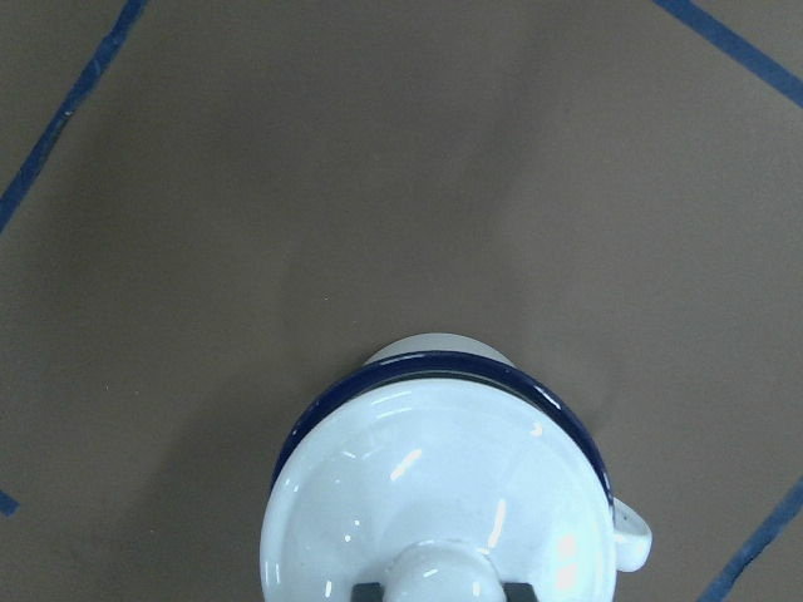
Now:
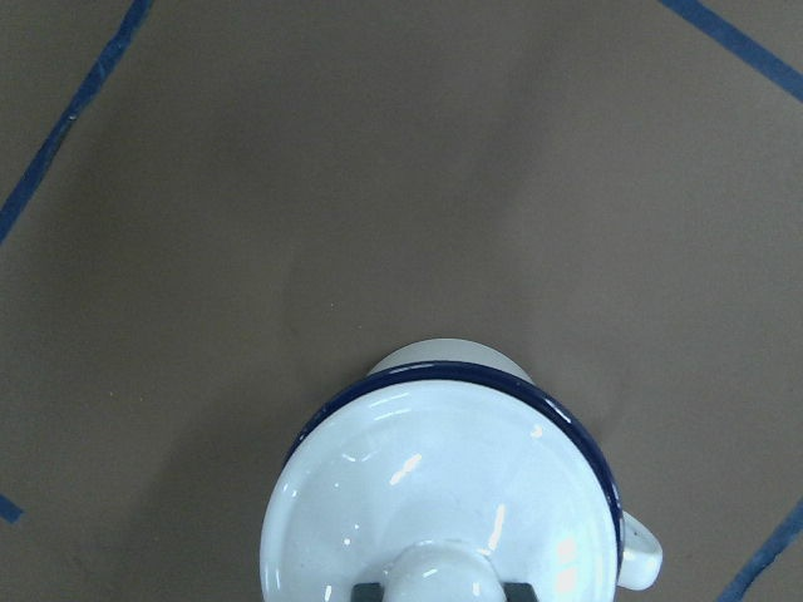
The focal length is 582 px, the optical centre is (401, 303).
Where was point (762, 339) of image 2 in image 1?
[750, 333]
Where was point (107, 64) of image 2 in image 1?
[102, 60]
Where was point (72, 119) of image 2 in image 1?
[67, 115]
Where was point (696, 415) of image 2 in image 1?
[686, 409]
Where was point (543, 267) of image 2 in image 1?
[536, 263]
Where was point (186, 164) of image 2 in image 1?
[182, 160]
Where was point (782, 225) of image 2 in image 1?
[770, 221]
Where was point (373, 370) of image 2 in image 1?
[368, 361]
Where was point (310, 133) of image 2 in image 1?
[305, 129]
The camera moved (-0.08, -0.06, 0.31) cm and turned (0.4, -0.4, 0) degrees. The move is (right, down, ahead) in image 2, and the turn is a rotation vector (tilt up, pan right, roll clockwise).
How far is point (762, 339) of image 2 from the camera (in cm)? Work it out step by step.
In image 1: (750, 333)
Lens distortion: small
Without the rotation = (750, 333) rotated by (-0.4, 0.4, 0) degrees = (756, 337)
Parallax in x = 756 - 762 = -6 px, too small to triangulate
Depth by eye: about 27.0 cm
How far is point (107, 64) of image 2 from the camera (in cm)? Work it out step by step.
In image 1: (102, 60)
Lens distortion: small
Without the rotation = (102, 60) rotated by (-0.4, 0.4, 0) degrees = (108, 66)
Parallax in y = 66 - 64 = 2 px, too small to triangulate
Depth by eye: about 28.9 cm
